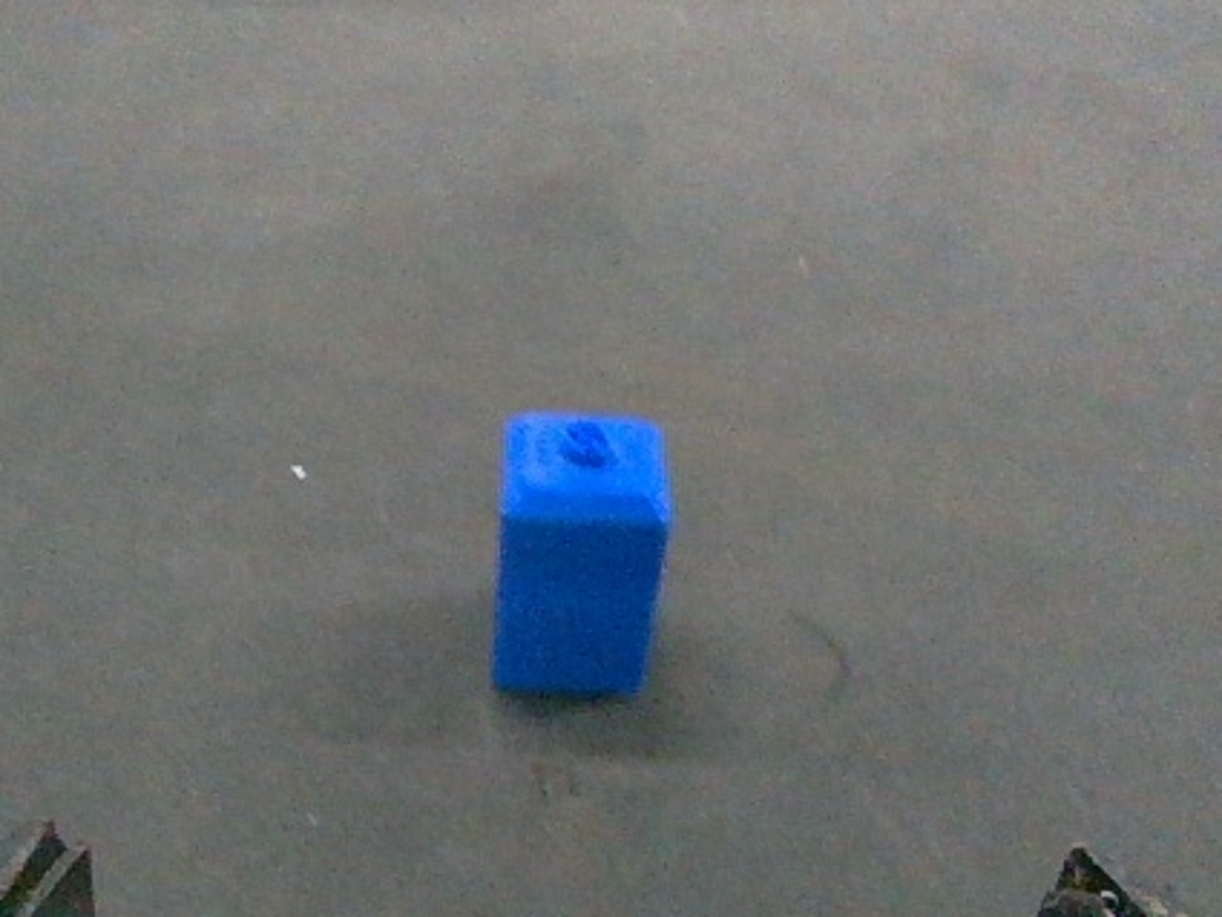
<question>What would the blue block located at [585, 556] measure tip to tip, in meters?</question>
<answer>About 0.082 meters.</answer>
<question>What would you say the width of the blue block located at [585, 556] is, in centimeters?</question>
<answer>About 4.4 centimeters.</answer>
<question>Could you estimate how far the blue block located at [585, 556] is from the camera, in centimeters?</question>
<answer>About 30.8 centimeters.</answer>
